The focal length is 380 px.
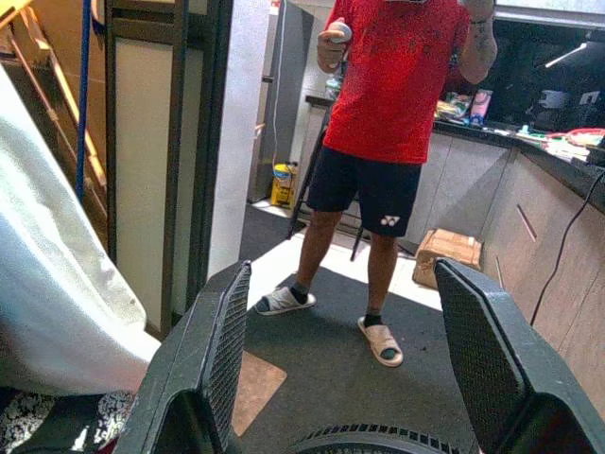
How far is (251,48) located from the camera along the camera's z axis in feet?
3.486

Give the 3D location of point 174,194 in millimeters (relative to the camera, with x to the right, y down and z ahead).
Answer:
(-326, -76, 983)

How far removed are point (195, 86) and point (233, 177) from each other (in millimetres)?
297

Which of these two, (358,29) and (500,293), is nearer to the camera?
(500,293)

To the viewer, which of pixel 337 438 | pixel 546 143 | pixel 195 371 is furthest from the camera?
pixel 546 143

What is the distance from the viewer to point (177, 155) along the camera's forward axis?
0.951 metres

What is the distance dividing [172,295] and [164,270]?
0.089 m

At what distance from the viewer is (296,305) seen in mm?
1406

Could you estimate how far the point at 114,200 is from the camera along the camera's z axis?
112.3 centimetres

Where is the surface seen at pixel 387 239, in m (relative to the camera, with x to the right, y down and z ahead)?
(0.281, 0.052, 1.247)

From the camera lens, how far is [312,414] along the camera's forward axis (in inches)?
40.45

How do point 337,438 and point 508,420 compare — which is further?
point 337,438

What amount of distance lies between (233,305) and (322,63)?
106.4cm

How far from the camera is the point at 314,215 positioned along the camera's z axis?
1.313m

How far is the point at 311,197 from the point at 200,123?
450 mm

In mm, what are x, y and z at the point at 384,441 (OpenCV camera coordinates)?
(81, 211, 368)

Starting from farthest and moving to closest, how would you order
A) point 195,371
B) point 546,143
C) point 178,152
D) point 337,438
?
point 546,143, point 178,152, point 337,438, point 195,371

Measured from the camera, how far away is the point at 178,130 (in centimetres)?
92.9

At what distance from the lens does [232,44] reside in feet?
3.210

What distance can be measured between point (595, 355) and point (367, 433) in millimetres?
515

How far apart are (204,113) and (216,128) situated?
0.175 feet

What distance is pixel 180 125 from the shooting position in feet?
3.051
